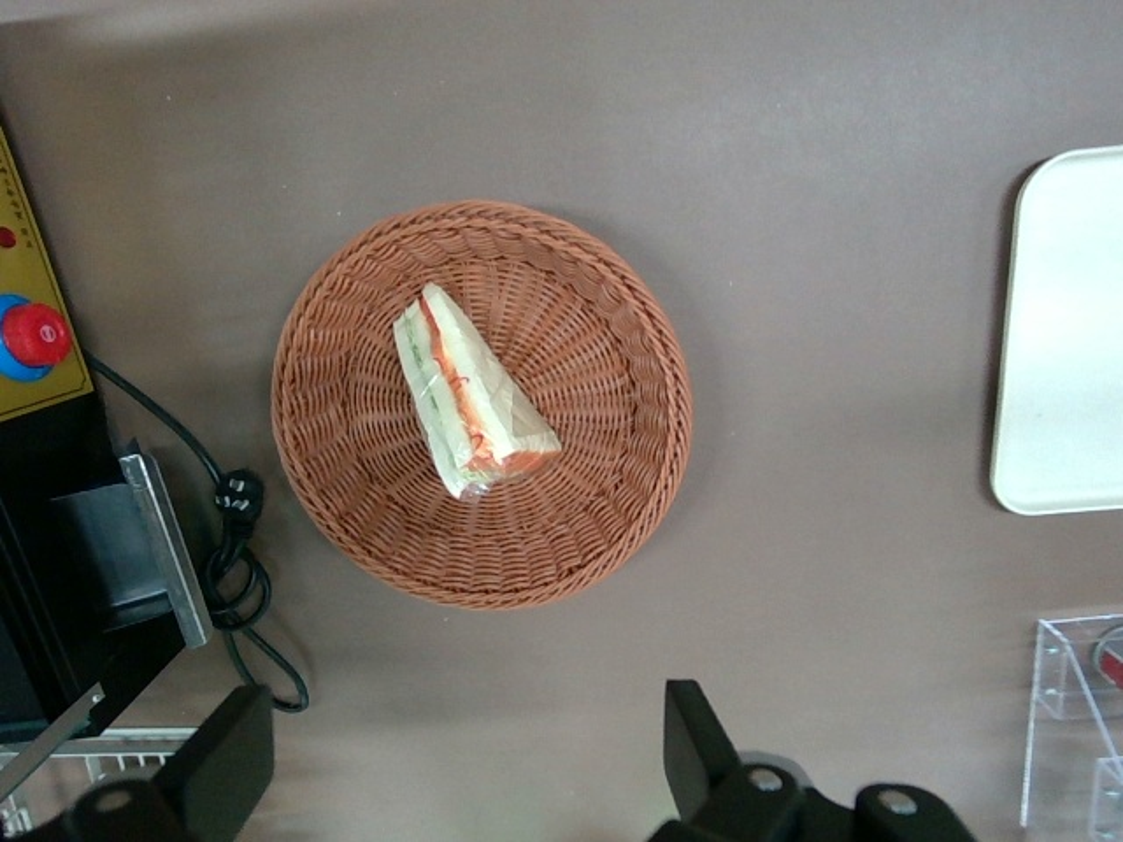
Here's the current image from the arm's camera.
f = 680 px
The basket measures twenty-nine centimetres across.
The vector from the sandwich at (x=472, y=395) to the basket at (x=351, y=509) has a length of fifteen centimetres.
Between the basket and the sandwich, the more distant from the lens is the basket.
